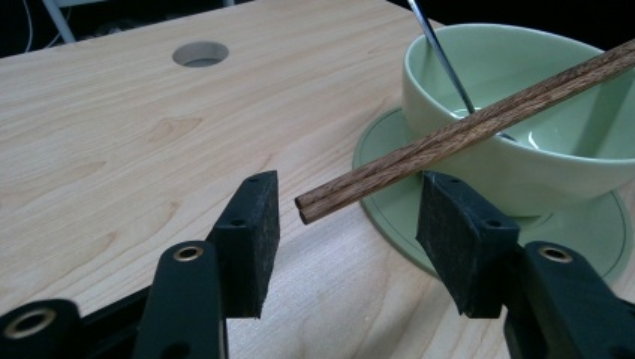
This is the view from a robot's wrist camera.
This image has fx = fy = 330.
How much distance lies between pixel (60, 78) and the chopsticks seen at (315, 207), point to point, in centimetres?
Just about 28.0 centimetres.
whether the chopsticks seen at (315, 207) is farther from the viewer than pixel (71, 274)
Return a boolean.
false
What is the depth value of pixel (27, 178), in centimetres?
Estimated at 19.1 centimetres.
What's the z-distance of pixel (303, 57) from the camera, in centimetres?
The camera is 30.3 centimetres from pixel (303, 57).
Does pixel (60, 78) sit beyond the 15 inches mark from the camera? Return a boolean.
false
